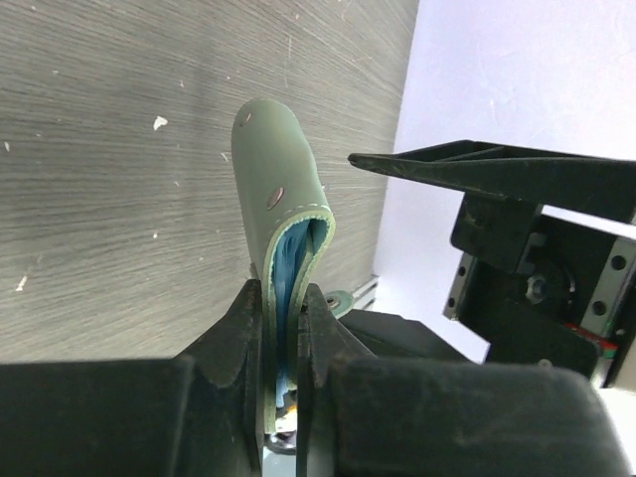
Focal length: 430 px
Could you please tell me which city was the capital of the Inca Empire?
Cusco was the capital of the Inca Empire.

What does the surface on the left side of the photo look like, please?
It is a greyish-brown surface with a wood grain and a few light specks.

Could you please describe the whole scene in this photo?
A dark gripper at the bottom of the view is holding a folded, grey-green item with a blue inside, above a greyish wood-grain surface. A black mechanical part with a pointed end and some metal pieces is on the right, with a pale area behind it. A few small light specks are scattered over the wood-grain surface.

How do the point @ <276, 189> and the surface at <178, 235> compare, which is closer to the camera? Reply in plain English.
The point @ <276, 189> is in front.

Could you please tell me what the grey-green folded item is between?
It is between the dark jaws of the gripper.

